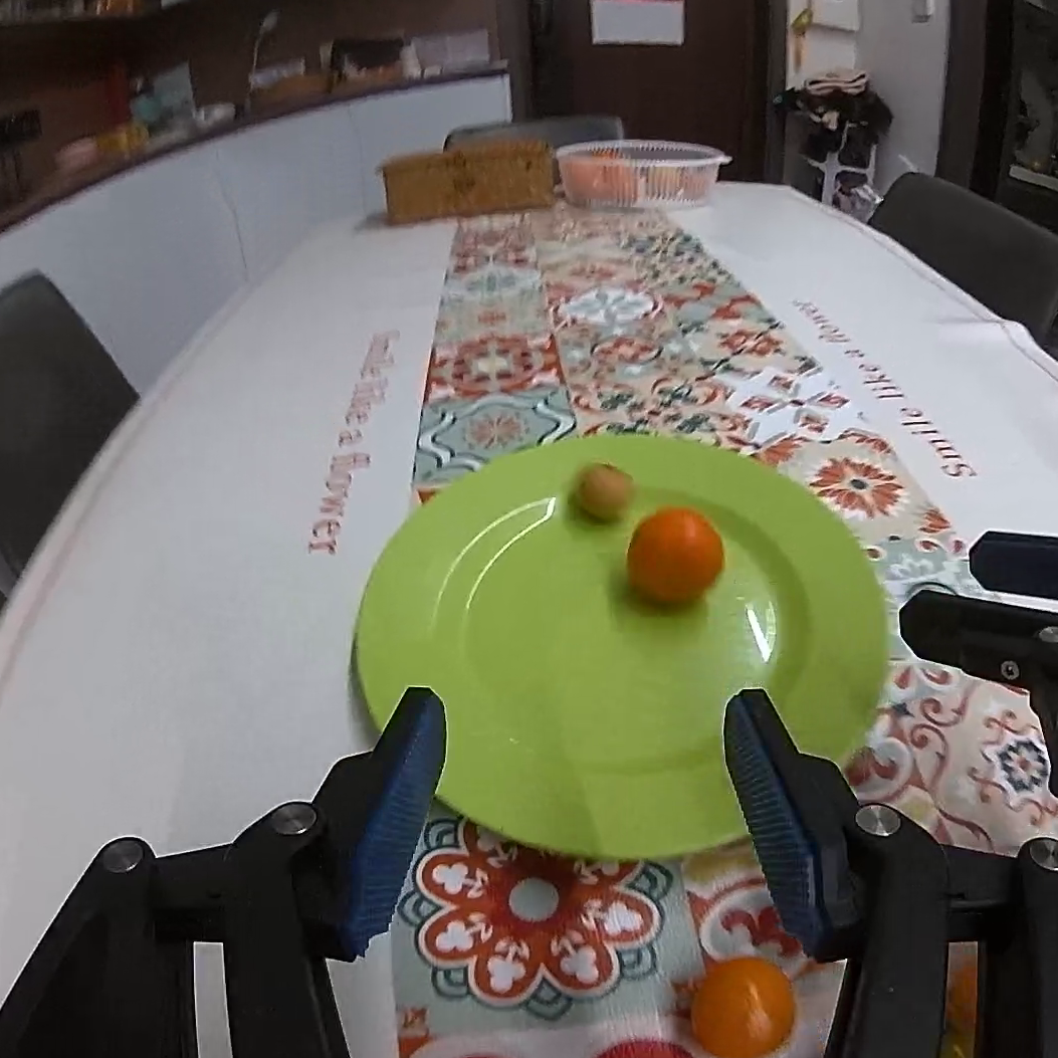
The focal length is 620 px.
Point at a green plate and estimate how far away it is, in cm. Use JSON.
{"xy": [583, 697], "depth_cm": 23.1}
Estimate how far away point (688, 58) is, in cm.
170.9
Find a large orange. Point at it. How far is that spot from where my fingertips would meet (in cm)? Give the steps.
Where the fingertips would meet: at (583, 705), depth ≈ 13.1 cm
Large orange: at (672, 557), depth ≈ 24.7 cm
Forward = object depth - fingertip depth = 24.7 - 13.1 = 11.6 cm
Right of the fingertips ≈ 3.6 cm
Down from the fingertips ≈ -2.9 cm
Straight-line distance = sqrt(forward^2 + right^2 + down^2) = sqrt(11.6^2 + 3.6^2 + (-2.9)^2) = 12.5 cm
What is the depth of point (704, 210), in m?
0.795
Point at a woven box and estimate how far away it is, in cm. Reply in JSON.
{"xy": [482, 176], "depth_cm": 77.3}
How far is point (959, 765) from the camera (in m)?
0.200
